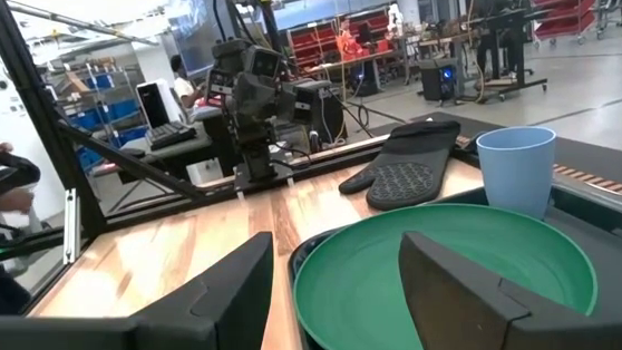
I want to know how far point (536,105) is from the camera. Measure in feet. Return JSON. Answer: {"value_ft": 10.0}
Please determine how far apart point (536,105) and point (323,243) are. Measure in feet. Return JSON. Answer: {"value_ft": 10.8}
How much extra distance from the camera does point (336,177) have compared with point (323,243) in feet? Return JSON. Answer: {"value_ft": 1.0}
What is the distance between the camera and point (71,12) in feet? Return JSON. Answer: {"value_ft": 11.2}
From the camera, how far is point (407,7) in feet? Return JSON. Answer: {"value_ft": 13.5}
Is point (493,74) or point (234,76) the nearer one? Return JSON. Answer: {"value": "point (234,76)"}
